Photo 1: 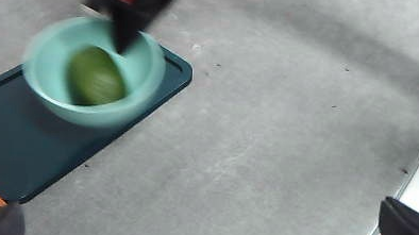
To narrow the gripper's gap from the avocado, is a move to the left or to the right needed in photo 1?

Left

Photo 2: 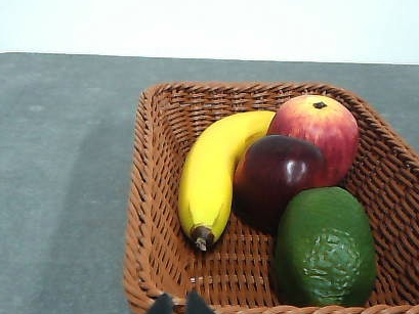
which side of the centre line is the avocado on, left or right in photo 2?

Right

